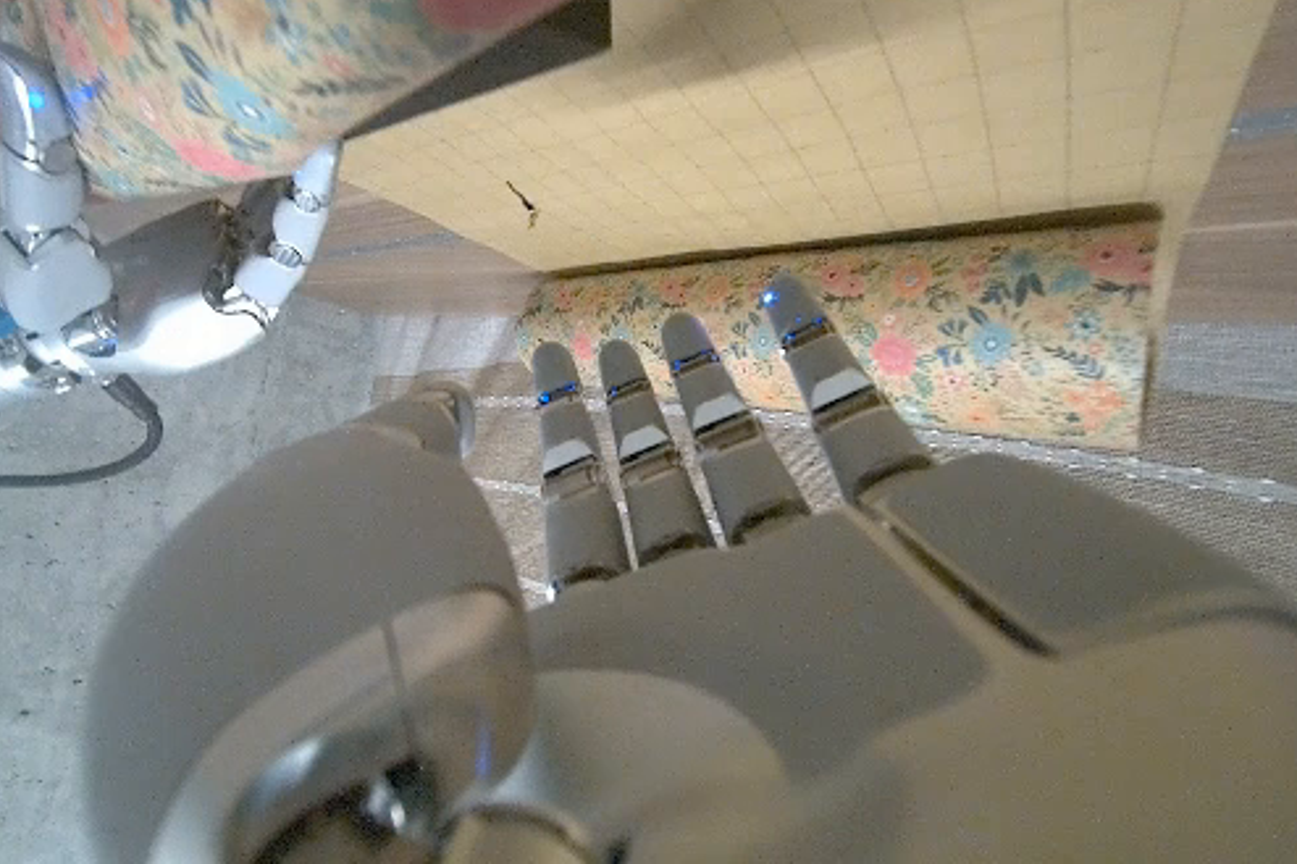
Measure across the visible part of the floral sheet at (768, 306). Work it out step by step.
Physical size ≈ 42.8 cm
Endpoints: (542, 288), (1146, 337)
Size in pixels = sqrt((1146 - 542)^2 + (337 - 288)^2) = 606 px
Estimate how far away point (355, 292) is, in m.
0.90
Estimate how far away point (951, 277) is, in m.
0.32
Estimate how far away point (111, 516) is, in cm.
83.7
